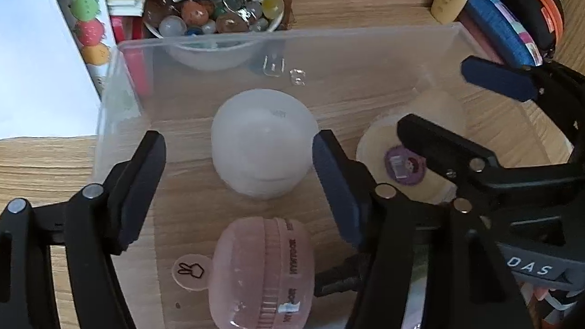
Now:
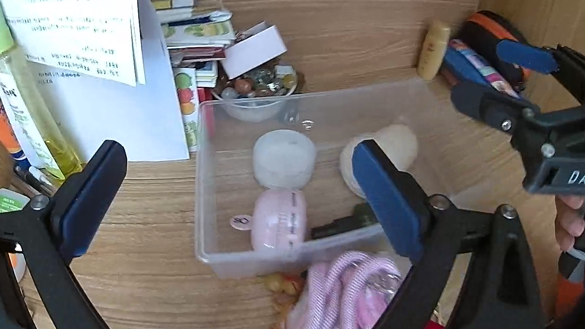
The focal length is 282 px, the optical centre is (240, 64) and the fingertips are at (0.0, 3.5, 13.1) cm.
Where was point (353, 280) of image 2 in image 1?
out of view
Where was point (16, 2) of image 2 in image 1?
out of view
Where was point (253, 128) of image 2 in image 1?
[214, 82]
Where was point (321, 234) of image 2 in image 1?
[331, 287]
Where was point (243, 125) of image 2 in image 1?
[198, 76]
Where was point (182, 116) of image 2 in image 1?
[88, 68]
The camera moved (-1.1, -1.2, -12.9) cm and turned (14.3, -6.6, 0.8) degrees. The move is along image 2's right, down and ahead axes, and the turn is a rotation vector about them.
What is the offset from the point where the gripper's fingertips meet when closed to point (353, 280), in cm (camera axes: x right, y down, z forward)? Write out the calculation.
Match in image 1: out of view, so can't triangulate
Depth by eye ≈ 14.2 cm
Right of the camera ≈ 7.9 cm
Down from the camera ≈ 15.1 cm
From the fingertips = (right, down, depth) - fingertips = (7.9, 15.1, 14.2) - (0.0, 3.5, 13.1) = (7.9, 11.6, 1.1) cm
Between the fingers? no
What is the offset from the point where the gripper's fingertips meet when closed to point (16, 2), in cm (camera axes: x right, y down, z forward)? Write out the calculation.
Match in image 1: out of view, so can't triangulate
Depth by eye ≈ 16.6 cm
Right of the camera ≈ -17.6 cm
Down from the camera ≈ -4.8 cm
From the fingertips = (right, down, depth) - fingertips = (-17.6, -4.8, 16.6) - (0.0, 3.5, 13.1) = (-17.6, -8.3, 3.5) cm
Between the fingers? no
